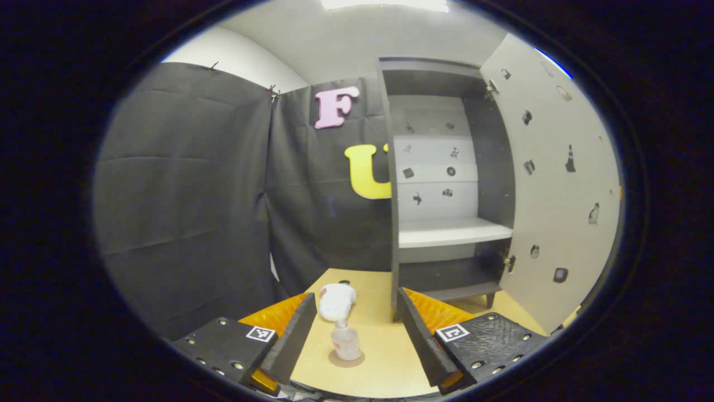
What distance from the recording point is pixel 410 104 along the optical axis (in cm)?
65.0

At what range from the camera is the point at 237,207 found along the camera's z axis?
806mm

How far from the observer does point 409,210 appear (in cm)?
71.3

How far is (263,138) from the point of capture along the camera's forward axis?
3.195 ft

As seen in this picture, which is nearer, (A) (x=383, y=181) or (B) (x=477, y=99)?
(B) (x=477, y=99)

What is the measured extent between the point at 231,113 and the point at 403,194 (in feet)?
3.579

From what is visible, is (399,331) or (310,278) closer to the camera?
(399,331)

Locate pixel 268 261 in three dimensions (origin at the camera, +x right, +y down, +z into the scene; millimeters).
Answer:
(-521, 387, 925)

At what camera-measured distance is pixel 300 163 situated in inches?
38.55

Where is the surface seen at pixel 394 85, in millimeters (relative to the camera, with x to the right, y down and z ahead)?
(151, -527, 537)

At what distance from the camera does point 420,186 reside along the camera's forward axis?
0.690m

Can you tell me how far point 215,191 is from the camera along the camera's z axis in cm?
69.0

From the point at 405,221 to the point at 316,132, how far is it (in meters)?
0.764

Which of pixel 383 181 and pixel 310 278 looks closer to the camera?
pixel 383 181

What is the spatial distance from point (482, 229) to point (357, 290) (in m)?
0.607

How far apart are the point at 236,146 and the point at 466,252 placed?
1333 mm

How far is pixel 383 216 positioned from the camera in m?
0.900
